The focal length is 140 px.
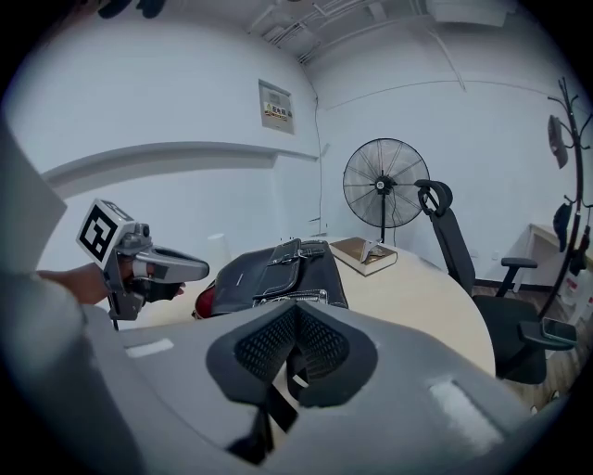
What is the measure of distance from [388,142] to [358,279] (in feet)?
3.932

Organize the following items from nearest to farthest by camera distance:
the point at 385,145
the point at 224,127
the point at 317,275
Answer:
the point at 317,275 → the point at 224,127 → the point at 385,145

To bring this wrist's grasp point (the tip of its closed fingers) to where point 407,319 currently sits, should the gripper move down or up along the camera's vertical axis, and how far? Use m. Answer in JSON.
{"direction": "down", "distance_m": 0.135}

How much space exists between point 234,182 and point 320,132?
1.316 m

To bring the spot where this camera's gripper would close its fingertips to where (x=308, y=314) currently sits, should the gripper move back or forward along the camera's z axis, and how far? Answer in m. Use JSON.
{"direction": "back", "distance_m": 0.022}

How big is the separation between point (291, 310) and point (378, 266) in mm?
420

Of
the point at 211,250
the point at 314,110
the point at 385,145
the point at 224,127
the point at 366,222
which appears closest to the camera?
the point at 211,250

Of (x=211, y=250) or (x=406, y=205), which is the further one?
(x=406, y=205)

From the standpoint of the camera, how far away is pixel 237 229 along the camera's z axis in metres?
1.150

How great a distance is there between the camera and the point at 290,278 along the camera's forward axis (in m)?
0.230

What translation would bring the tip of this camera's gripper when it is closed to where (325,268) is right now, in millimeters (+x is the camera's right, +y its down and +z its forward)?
(60, 14, 146)

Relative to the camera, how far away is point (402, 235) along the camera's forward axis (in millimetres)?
1238

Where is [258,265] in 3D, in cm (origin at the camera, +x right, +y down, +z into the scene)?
(-10.0, 8.6, 34.5)

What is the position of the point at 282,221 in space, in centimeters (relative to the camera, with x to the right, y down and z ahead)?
(-16.1, -12.0, 149.0)

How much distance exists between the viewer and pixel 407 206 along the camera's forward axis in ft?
3.306

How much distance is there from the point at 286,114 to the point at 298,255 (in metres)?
1.633

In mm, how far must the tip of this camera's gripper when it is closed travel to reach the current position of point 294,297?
93

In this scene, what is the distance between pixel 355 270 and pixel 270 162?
4.174ft

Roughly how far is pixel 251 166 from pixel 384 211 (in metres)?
1.291

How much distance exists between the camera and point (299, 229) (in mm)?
1610

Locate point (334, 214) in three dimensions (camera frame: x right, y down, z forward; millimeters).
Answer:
(467, -218, 1684)

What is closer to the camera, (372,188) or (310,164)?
(372,188)

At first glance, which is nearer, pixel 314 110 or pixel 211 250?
pixel 211 250

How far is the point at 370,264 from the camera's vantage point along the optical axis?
0.396 metres

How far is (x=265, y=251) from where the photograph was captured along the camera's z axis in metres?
0.413

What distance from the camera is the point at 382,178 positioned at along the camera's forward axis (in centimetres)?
107.1

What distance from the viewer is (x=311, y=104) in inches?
58.60
